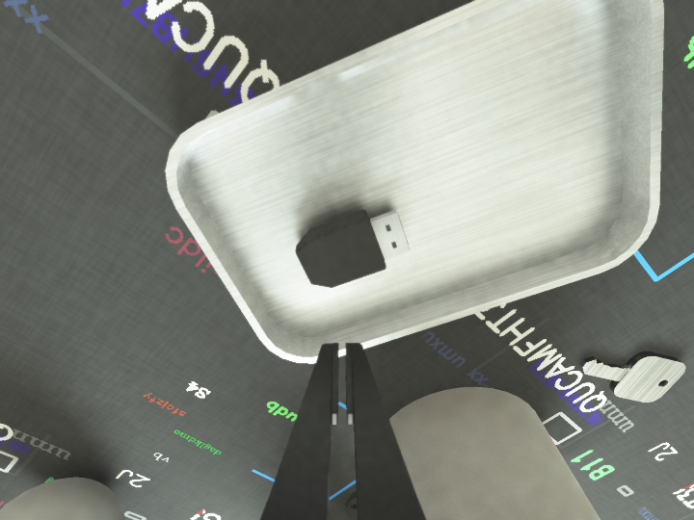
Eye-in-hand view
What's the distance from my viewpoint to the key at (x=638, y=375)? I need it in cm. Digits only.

15.4

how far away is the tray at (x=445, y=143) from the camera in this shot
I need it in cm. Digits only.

10.7

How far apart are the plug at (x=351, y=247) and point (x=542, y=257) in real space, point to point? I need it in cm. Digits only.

6.9

